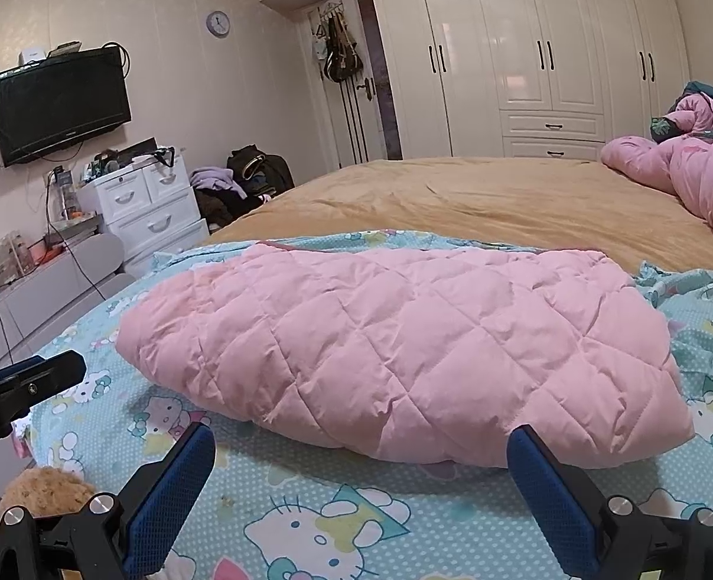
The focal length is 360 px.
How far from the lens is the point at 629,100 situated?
1728 millimetres

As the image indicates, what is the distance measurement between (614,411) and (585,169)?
1.444 metres

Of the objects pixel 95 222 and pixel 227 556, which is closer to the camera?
pixel 227 556

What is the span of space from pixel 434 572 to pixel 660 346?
247 millimetres

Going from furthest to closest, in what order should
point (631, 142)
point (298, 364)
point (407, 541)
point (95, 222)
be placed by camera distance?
point (95, 222), point (631, 142), point (298, 364), point (407, 541)

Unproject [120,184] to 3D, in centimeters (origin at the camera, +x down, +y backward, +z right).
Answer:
(-51.1, -135.6, -107.0)

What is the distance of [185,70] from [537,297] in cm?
253.7

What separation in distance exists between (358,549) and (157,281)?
2.590ft

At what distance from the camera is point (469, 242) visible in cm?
67.6

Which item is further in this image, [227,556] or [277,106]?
[277,106]

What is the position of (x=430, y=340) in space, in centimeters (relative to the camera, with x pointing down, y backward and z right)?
(4.1, -29.3, 6.1)

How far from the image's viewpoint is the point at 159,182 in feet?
5.087

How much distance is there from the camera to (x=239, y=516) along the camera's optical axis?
0.833 ft

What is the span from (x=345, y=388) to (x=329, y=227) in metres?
0.672

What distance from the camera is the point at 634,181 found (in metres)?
1.078

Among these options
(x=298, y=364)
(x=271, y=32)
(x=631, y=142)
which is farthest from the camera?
(x=271, y=32)

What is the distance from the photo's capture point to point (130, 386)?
1.415ft

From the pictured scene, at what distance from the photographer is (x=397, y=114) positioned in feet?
8.372

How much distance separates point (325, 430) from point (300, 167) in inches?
124.68

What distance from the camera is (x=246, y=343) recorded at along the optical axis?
33.5cm

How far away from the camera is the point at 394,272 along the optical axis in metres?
0.400

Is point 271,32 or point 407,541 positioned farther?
point 271,32

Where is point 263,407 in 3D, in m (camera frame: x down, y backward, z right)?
(0.106, -0.312, -0.086)
